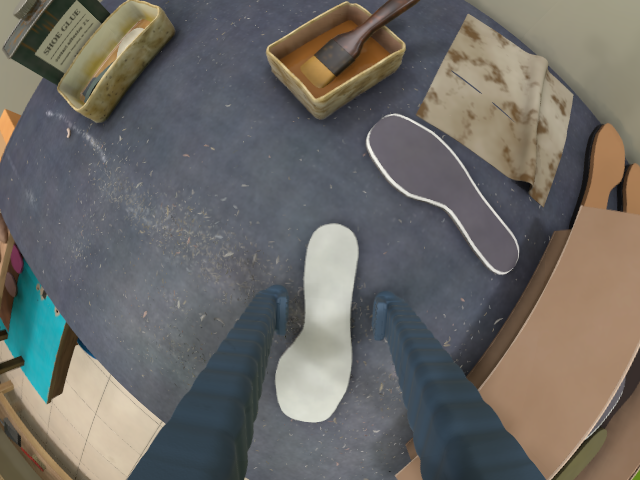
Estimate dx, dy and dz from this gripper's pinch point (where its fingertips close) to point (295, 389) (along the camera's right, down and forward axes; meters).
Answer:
(-0.040, 0.102, 0.015)

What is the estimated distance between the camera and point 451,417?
0.243ft

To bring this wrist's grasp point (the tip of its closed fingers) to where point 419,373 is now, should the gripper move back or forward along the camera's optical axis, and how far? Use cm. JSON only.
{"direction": "back", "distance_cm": 17.8}

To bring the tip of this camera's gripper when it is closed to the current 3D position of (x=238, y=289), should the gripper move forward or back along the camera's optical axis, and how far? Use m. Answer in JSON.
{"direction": "forward", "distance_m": 0.027}

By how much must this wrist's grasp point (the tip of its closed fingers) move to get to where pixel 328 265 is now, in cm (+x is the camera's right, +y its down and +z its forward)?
(-0.2, -4.7, 1.6)

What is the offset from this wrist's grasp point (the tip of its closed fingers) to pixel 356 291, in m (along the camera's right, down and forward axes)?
(0.030, -0.017, 0.023)

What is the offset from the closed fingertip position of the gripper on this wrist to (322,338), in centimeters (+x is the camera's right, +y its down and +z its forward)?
(-0.8, 3.5, 1.5)

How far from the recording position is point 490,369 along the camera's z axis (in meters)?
0.278

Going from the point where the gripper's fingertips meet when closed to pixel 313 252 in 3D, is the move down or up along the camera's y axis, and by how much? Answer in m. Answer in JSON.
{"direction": "up", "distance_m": 0.061}

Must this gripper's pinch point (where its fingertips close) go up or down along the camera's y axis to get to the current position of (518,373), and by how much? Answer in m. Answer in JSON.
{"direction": "down", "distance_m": 0.048}

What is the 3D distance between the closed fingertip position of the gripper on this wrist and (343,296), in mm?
24

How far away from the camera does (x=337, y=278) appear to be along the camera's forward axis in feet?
1.013

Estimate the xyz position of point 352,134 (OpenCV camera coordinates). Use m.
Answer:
(0.038, -0.123, 0.319)

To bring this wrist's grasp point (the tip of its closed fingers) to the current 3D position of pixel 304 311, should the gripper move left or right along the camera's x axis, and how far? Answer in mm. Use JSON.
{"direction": "left", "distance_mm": 29}

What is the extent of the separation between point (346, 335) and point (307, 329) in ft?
0.144

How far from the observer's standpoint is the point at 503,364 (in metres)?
0.219

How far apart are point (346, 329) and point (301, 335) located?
0.166 ft

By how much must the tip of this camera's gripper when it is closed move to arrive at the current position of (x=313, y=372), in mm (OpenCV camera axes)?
(-19, 78, 15)

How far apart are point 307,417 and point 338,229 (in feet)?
0.762

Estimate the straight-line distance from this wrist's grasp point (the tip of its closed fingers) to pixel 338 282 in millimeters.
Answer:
34
